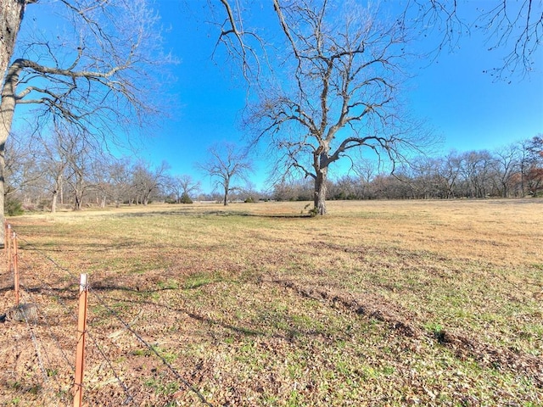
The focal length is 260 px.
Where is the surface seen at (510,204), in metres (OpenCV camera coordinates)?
(25.70, 0.14, 28.25)

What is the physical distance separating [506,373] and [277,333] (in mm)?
2251

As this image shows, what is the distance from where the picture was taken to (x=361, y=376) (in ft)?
7.95

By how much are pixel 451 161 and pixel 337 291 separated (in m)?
75.6

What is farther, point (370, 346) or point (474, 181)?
point (474, 181)

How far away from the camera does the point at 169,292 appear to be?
14.9 ft

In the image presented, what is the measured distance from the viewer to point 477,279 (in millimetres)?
5121

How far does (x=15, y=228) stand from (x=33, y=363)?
14730mm

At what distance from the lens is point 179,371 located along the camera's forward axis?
247 cm

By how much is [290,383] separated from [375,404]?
703mm

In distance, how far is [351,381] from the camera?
7.75 feet

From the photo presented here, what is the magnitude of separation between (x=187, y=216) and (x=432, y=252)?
60.1 feet

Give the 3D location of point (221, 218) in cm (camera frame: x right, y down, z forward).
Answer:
(-371, 111, 1961)

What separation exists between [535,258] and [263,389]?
7926mm

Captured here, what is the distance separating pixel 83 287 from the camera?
1.66 meters

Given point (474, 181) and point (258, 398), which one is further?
point (474, 181)

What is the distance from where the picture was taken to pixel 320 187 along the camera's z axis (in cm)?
1806

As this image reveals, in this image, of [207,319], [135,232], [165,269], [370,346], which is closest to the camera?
[370,346]

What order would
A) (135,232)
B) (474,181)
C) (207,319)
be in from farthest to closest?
(474,181), (135,232), (207,319)

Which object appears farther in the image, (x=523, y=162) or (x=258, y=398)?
(x=523, y=162)

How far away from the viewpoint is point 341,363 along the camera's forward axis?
262 cm

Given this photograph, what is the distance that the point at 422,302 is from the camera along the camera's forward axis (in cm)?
408

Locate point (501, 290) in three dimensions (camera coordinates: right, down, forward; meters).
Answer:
(3.96, 1.50, 4.53)
